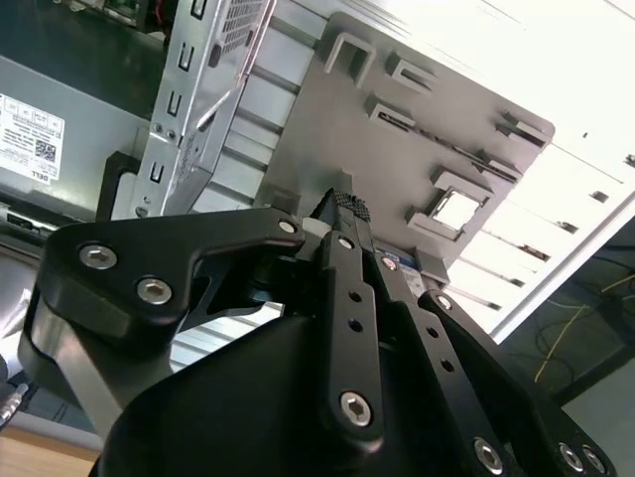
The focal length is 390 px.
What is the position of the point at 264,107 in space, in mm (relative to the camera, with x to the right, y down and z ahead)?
(-46, -114, 350)

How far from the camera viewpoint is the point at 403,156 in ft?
1.175

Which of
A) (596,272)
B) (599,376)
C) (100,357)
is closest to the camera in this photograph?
(100,357)

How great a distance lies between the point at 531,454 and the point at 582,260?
1.356 ft

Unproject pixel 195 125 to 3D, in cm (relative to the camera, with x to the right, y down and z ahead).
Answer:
(-6.3, -5.8, 20.6)

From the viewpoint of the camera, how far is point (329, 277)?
0.331ft

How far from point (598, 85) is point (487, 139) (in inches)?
3.85

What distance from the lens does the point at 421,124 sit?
342 mm

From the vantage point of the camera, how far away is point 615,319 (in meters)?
1.422

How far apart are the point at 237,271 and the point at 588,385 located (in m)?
2.100

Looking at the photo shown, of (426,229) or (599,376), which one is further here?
(599,376)

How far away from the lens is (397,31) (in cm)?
31.2

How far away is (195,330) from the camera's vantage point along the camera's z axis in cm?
50.3

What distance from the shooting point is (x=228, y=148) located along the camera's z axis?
37.1 cm

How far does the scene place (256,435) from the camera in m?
0.062

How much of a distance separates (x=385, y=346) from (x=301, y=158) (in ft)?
0.939

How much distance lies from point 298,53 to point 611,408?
1972mm

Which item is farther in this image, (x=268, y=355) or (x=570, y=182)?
(x=570, y=182)

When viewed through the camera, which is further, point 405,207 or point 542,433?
point 405,207

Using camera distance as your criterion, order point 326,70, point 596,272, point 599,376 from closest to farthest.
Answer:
point 326,70
point 596,272
point 599,376

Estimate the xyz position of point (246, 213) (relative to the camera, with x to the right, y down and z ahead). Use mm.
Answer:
(-20, -6, 113)

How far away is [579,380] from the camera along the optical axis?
1721 mm

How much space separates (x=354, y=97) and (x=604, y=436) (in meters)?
1.938
